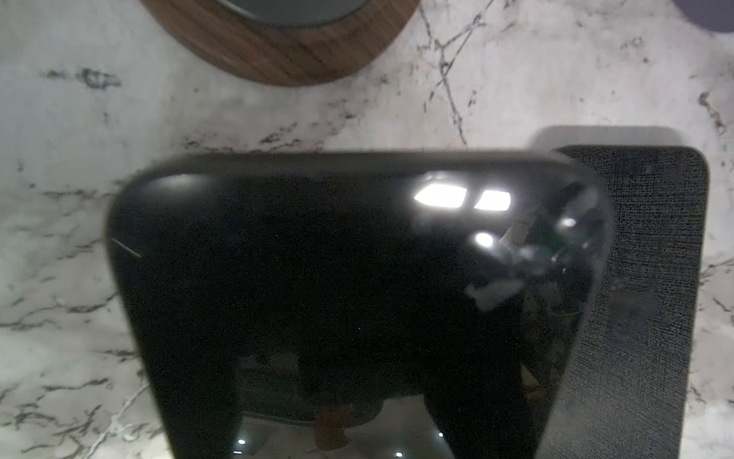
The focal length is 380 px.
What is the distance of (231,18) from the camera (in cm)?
10.6

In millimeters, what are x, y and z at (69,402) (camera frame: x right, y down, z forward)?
(-85, 46, 102)

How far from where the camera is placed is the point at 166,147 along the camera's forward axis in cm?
10.8

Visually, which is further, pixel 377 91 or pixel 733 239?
pixel 733 239

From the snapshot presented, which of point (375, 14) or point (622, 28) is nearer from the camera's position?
point (375, 14)

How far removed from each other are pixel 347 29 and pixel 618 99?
0.339 ft

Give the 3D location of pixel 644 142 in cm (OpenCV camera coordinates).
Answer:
(10.4, -3.0, 15.2)

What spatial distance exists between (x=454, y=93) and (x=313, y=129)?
4.8 cm

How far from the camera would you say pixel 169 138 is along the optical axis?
4.27 inches

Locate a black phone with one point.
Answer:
[353, 273]

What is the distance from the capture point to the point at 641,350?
144 millimetres

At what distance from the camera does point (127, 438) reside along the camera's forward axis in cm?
10.6

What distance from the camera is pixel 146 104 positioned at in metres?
0.107

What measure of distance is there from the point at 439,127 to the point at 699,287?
0.428 feet

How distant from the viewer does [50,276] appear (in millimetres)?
101

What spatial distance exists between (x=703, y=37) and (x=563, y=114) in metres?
0.067

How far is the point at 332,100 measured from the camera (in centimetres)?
12.1

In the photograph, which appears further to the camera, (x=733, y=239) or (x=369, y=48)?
(x=733, y=239)
